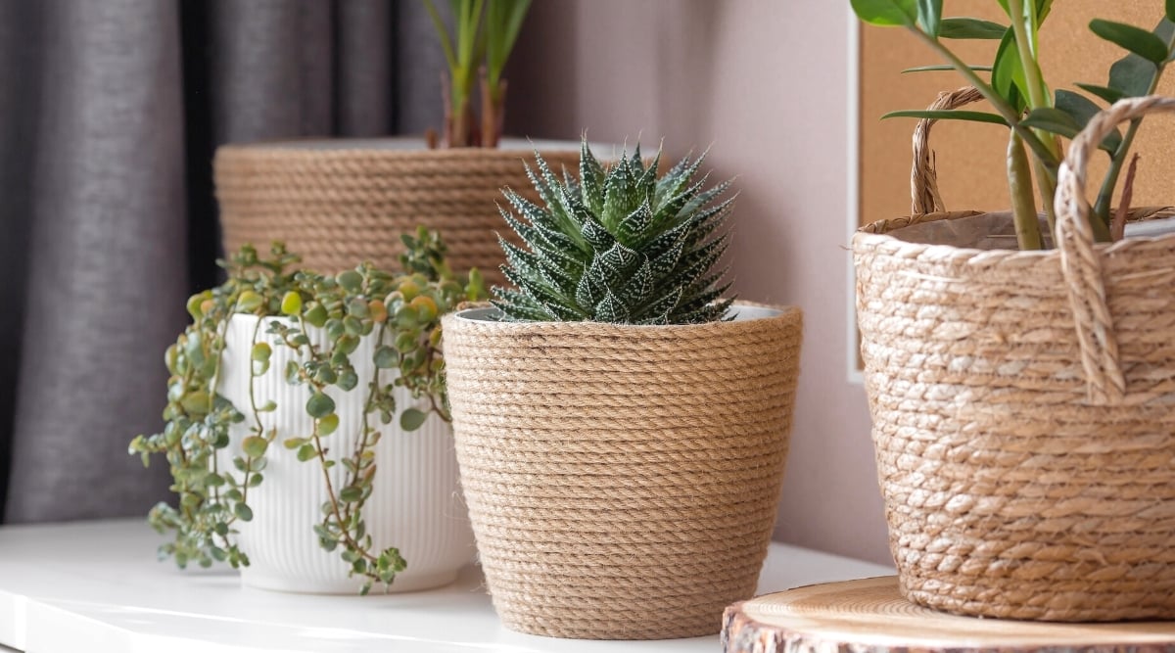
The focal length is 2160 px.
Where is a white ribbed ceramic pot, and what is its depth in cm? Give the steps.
Pixel: (301, 487)
Opposite edges: (221, 362), (446, 583)
Size in pixels = sqrt((446 - 221)^2 + (583 - 362)^2) = 315 px
Physical size ≈ 13.7 cm
Depth = focal length * physical size / size in pixels = 2160 * 13.7 / 315 = 93.9 cm
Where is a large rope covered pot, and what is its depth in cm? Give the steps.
Pixel: (375, 199)
Opposite edges: (219, 202), (576, 170)
Size in pixels = sqrt((576 - 219)^2 + (202 - 170)^2) = 358 px
Physical size ≈ 17.2 cm
Depth = focal length * physical size / size in pixels = 2160 * 17.2 / 358 = 103.8 cm
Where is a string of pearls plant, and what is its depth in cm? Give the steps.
Pixel: (316, 371)
Opposite edges: (161, 558), (436, 234)
Size in pixels = sqrt((436 - 161)^2 + (558 - 234)^2) = 425 px
Physical size ≈ 18.4 cm
Depth = focal length * physical size / size in pixels = 2160 * 18.4 / 425 = 93.5 cm
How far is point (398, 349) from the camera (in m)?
0.92
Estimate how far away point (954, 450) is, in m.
0.75
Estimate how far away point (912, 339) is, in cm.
75.7
